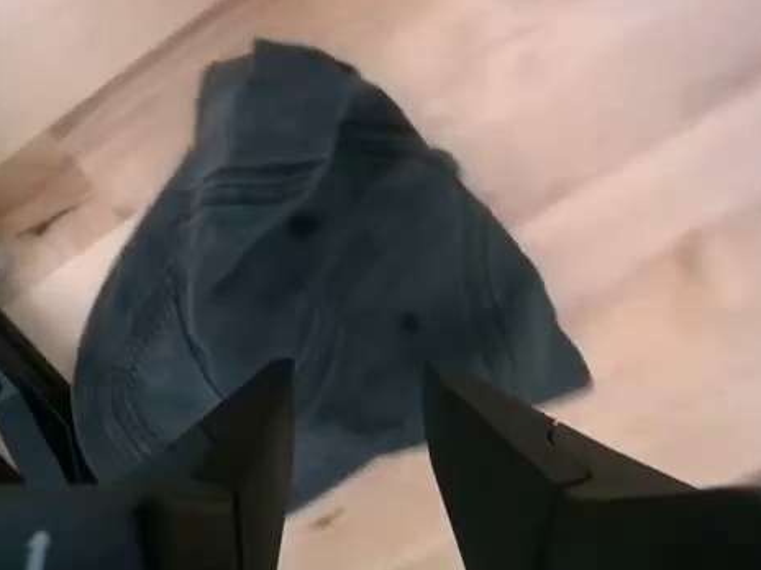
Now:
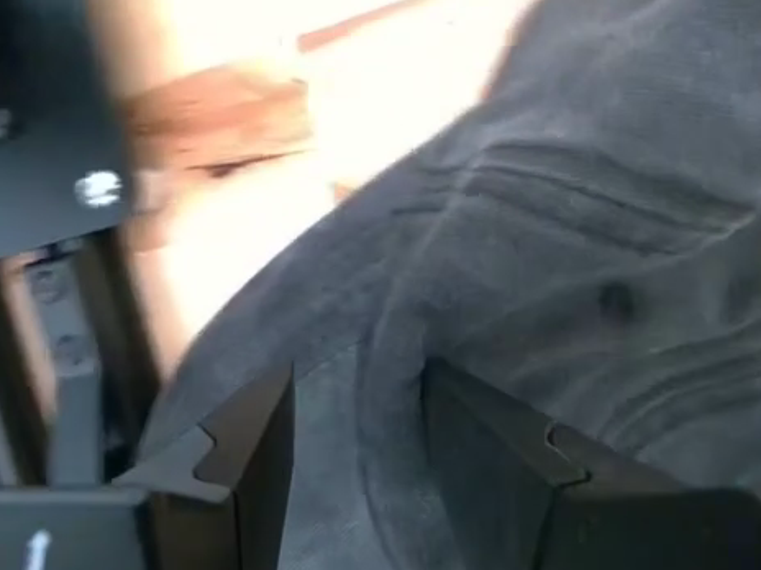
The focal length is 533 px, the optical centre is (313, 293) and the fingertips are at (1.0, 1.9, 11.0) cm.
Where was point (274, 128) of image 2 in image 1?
[65, 189]
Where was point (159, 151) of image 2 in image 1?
out of view
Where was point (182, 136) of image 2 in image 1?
[2, 216]
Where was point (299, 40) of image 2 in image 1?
[51, 134]
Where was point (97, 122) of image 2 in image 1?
out of view
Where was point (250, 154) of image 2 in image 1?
[55, 211]
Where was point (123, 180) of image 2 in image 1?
out of view
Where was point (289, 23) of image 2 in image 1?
[36, 122]
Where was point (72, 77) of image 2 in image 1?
out of view
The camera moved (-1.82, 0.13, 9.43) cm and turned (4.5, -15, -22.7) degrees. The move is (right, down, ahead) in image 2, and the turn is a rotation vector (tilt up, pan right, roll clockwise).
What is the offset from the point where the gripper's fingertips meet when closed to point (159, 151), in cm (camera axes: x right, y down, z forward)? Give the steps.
Same point in image 1: out of view, so can't triangulate
Depth by eye ≈ 14.7 cm
Right of the camera = (x - centre x) * depth / focal length = (159 - 313) * 14.7 / 533 = -4.2 cm
Down from the camera = (y - centre y) * depth / focal length = (151 - 293) * 14.7 / 533 = -3.9 cm
Offset = (right, down, depth) - fingertips = (-4.2, -3.9, 14.7) - (1.0, 1.9, 11.0) = (-5.2, -5.8, 3.7) cm
Between the fingers? no
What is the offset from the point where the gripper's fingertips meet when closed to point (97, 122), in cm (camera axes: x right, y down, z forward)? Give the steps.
Same point in image 1: out of view, so can't triangulate
Depth by eye ≈ 13.6 cm
Right of the camera = (x - centre x) * depth / focal length = (97 - 313) * 13.6 / 533 = -5.5 cm
Down from the camera = (y - centre y) * depth / focal length = (122 - 293) * 13.6 / 533 = -4.4 cm
Offset = (right, down, depth) - fingertips = (-5.5, -4.4, 13.6) - (1.0, 1.9, 11.0) = (-6.5, -6.3, 2.6) cm
Between the fingers? no
